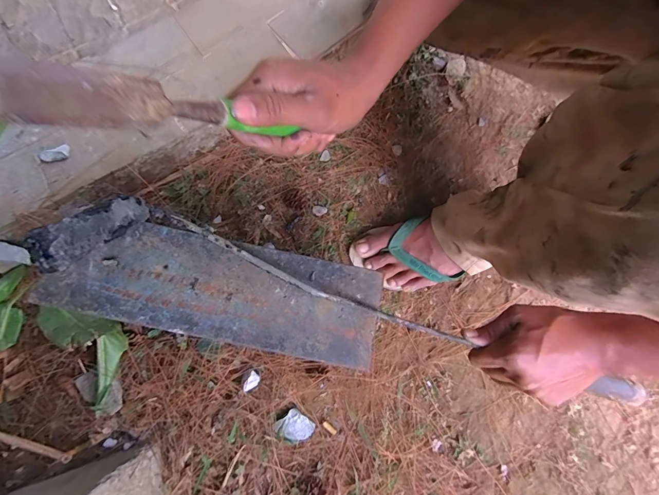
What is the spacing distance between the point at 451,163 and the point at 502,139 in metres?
0.110

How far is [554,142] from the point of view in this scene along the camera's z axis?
26.1cm

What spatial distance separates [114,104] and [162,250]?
0.596 feet

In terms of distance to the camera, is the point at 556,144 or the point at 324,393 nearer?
the point at 556,144

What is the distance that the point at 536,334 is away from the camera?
1.114 feet

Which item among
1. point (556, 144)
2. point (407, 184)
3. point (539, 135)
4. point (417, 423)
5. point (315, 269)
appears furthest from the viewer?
point (407, 184)

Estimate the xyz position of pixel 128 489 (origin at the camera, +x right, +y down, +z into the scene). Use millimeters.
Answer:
(-233, 280, 405)

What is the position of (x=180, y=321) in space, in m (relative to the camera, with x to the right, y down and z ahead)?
(-0.145, 0.072, 0.341)

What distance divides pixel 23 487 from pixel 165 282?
36.6 centimetres

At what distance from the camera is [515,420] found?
20.37 inches

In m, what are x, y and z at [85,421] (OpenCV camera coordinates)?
(-0.336, 0.238, 0.480)

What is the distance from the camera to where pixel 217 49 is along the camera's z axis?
0.543 m

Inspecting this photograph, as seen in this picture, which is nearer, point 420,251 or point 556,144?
point 556,144

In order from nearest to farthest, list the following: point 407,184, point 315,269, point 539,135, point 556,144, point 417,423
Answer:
point 556,144, point 539,135, point 315,269, point 417,423, point 407,184

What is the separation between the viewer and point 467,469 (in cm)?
50.1

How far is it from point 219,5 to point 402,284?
0.531 m

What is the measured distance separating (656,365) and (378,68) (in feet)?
1.166

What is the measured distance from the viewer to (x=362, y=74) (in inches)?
11.35

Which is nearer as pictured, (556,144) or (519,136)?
(556,144)

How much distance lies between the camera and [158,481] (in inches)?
17.96

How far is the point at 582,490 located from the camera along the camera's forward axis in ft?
1.642

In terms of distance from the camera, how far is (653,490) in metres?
0.507

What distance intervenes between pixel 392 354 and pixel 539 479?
271mm
